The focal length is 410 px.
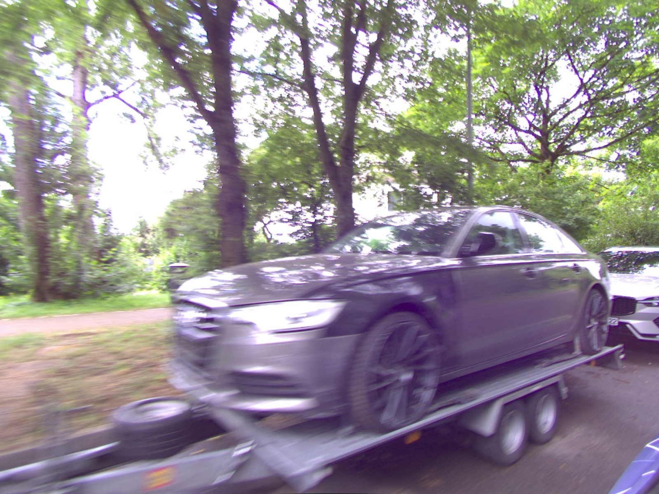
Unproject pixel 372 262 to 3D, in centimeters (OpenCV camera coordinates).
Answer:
(26, 9, 247)

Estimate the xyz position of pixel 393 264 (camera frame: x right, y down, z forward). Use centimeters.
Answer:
(39, 10, 243)

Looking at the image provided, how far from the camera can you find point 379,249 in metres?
3.16

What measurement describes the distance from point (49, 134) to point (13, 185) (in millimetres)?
1578

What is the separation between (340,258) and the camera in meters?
2.67

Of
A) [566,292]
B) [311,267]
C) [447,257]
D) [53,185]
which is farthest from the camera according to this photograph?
[53,185]

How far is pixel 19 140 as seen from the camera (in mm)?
10232

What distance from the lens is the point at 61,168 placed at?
1073 cm

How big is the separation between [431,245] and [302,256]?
95 centimetres

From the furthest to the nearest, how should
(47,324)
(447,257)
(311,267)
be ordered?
(47,324), (447,257), (311,267)

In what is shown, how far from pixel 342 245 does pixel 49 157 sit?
1063cm

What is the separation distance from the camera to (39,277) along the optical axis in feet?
33.7

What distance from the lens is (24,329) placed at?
6973 mm

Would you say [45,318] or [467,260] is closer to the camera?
[467,260]

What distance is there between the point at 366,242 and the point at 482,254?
94cm

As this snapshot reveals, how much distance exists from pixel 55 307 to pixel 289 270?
9312mm

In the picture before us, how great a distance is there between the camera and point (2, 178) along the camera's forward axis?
10168 millimetres

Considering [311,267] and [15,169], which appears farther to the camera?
[15,169]

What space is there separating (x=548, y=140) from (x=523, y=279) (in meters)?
13.6

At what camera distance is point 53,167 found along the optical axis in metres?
10.0

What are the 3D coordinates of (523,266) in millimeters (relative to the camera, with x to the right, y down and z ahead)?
(1538, 145, 3227)

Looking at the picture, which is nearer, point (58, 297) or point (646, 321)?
point (646, 321)

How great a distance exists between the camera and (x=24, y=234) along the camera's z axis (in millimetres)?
10145
